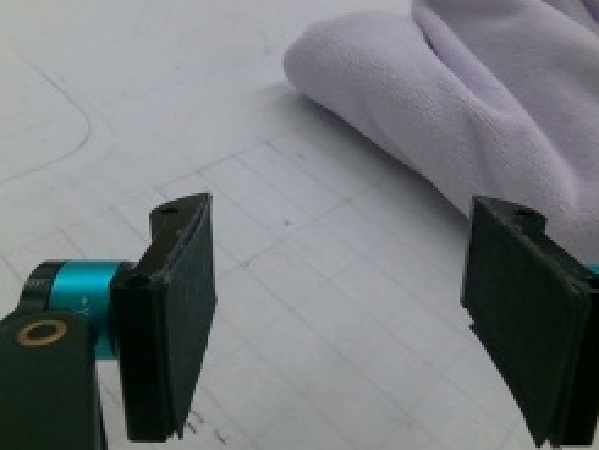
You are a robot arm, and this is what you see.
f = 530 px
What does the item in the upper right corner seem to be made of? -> It seems to be made of soft fabric.
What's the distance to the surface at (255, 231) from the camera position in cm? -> 19.3
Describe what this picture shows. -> Two black gripper fingers are open above a white surface marked with faint lines, with a pale lavender cloth lying at the upper right.
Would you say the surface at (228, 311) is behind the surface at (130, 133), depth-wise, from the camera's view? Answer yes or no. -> No
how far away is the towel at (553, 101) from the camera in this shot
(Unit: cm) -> 20.5
